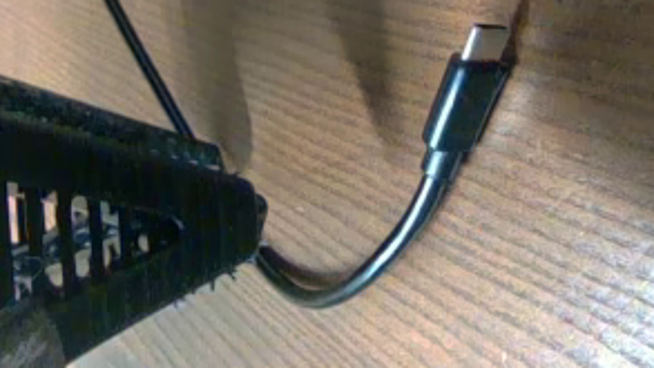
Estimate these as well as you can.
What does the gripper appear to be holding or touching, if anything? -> A black cable
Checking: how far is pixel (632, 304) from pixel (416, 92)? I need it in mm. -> 60 mm
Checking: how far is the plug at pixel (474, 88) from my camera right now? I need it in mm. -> 128 mm
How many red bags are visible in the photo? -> There are no red bags visible in the photo.
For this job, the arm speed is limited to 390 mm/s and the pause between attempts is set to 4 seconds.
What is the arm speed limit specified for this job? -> The arm speed limit for this job is 390 mm/s.
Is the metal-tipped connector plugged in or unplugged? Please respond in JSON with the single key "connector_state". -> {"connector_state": "unplugged"}
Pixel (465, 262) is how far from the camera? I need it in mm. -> 143 mm
